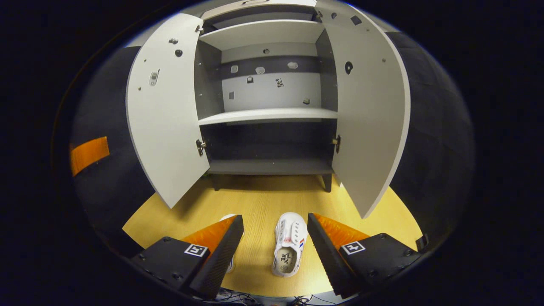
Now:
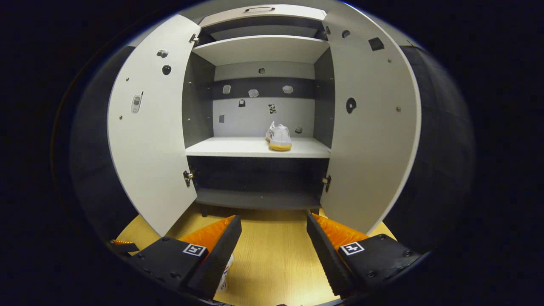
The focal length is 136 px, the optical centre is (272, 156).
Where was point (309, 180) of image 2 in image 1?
[319, 147]
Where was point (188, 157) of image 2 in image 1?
[200, 127]
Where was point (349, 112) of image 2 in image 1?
[348, 73]
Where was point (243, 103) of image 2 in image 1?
[251, 80]
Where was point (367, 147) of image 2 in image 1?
[367, 99]
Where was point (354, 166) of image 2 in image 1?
[359, 120]
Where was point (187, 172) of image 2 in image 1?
[199, 141]
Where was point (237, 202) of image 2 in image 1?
[250, 169]
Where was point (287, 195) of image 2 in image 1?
[299, 161]
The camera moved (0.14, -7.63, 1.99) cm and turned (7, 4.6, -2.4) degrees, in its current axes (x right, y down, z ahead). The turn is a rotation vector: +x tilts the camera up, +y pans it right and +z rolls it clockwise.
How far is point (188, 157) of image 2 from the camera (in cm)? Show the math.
Match in image 1: (200, 127)
Lens distortion: too large to triangulate
Depth: about 39.9 cm
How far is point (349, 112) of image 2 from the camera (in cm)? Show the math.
Match in image 1: (348, 73)
Lens distortion: too large to triangulate
Depth: about 25.4 cm
